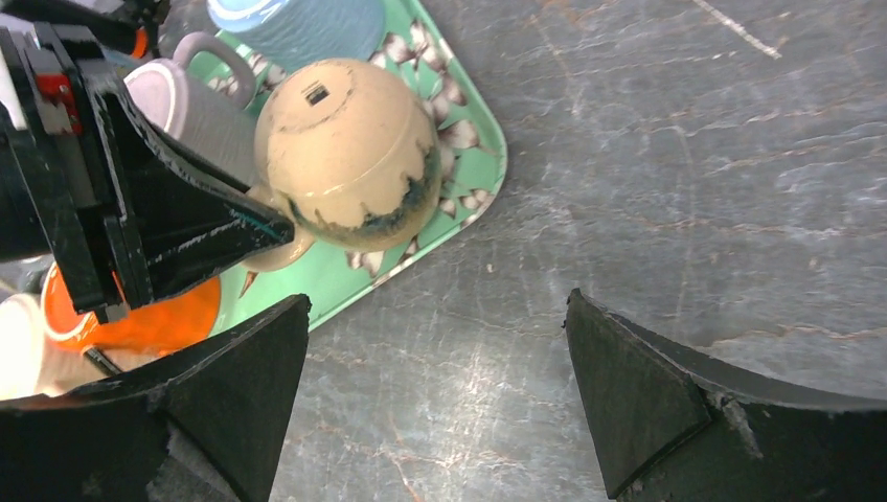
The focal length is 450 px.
Of the orange cup and the green flowered tray located at (334, 274), which one is farther from the gripper's fingertips?
Answer: The orange cup
Which way should the gripper move sideways to get away from the handle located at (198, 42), left or right?
Answer: Right
The pale blue mug stays still: does the gripper need to go right to line up with it? (yes/no)
Answer: No
Along the gripper's pointing axis, does a displacement of 18 inches bring the fingertips beyond the plane level with the pale blue mug? (yes/no)
Answer: Yes
